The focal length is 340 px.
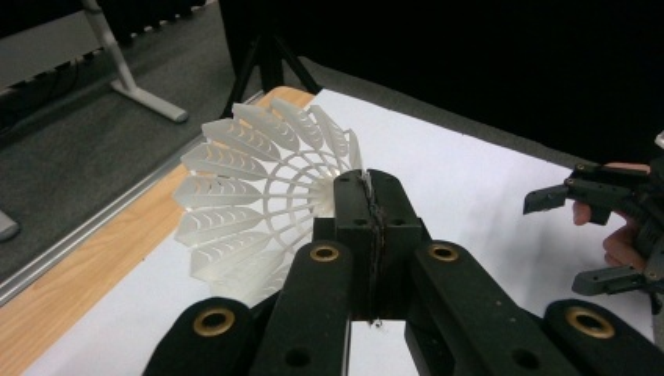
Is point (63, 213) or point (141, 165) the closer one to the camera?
point (63, 213)

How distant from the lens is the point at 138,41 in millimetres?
2048

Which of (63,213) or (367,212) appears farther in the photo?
(63,213)

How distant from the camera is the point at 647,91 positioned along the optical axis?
106.9cm

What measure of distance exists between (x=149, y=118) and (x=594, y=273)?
1.713m

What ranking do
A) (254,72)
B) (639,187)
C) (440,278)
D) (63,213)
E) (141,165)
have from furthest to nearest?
(254,72) > (141,165) > (63,213) > (639,187) > (440,278)

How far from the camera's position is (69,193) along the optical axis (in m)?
1.266

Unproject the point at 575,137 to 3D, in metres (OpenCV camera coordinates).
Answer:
(0.923, -0.193, 1.269)

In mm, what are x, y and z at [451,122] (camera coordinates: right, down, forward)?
(525, -283, 1470)

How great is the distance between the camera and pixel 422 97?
1468 mm

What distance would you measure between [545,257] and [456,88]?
1.111 meters

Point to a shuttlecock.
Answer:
(267, 199)

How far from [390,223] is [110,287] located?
40.5cm

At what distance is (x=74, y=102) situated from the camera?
1634mm

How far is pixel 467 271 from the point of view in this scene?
6.8cm

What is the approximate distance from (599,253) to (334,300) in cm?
46.5

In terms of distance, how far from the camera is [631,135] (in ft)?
3.867

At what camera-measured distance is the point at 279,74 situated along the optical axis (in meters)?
1.612
